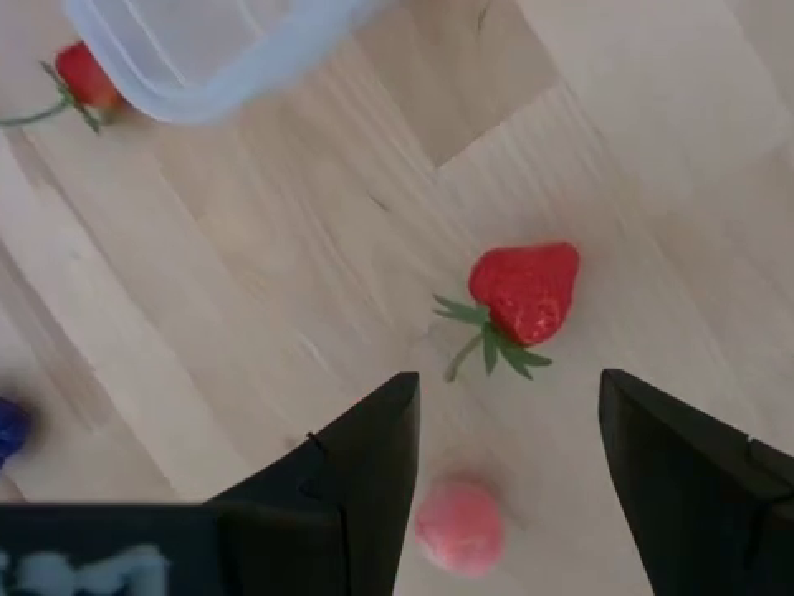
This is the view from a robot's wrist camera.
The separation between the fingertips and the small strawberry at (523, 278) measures 53 mm.
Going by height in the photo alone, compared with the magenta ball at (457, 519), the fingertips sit higher.
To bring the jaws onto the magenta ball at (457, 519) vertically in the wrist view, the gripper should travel 78 mm down.
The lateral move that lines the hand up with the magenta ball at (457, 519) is 10 mm to the left.
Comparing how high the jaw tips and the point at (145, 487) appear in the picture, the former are higher.
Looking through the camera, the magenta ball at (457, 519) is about 183 mm away.
